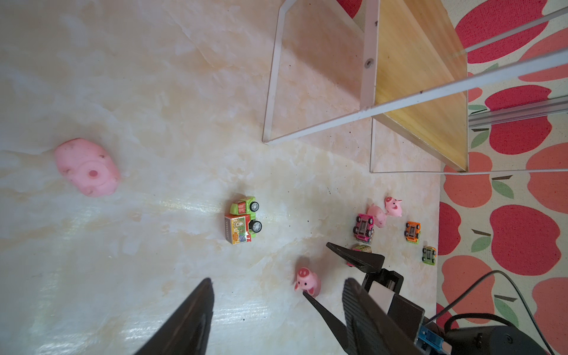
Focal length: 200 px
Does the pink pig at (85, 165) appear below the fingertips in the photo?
No.
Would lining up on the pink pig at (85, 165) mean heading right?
No.
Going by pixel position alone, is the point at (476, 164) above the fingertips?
Yes.
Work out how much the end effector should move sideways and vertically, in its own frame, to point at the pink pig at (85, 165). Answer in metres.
0.153 to the left; 0.023 up
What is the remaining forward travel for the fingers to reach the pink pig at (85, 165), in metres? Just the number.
0.080
